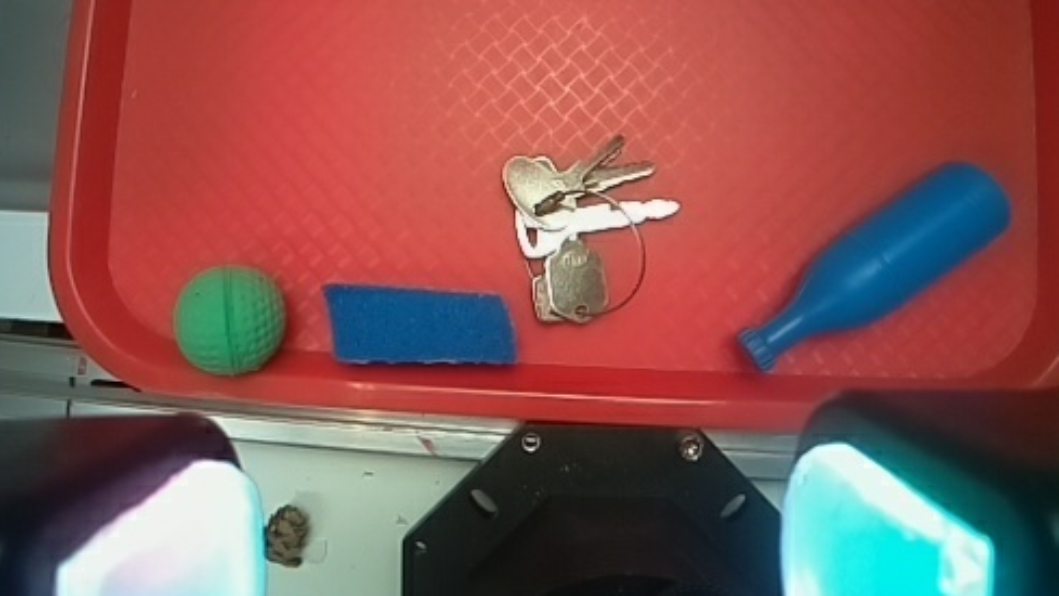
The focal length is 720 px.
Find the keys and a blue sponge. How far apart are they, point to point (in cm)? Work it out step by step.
Keys: at (579, 224), depth ≈ 28.2 cm
Blue sponge: at (419, 324), depth ≈ 27.1 cm
Gap across the image ≈ 7.2 cm
Depth gap = 28.2 - 27.1 = 1.1 cm
Distance = √(gap across the image² + depth gap²) = √(7.2² + 1.1²) = 7.3 cm
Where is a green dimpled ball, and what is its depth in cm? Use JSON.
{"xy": [230, 321], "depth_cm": 25.9}
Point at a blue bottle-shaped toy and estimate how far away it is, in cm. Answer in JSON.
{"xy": [882, 263], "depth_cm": 25.9}
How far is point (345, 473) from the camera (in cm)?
29.4
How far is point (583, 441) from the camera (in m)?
0.26
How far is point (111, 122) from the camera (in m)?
0.29
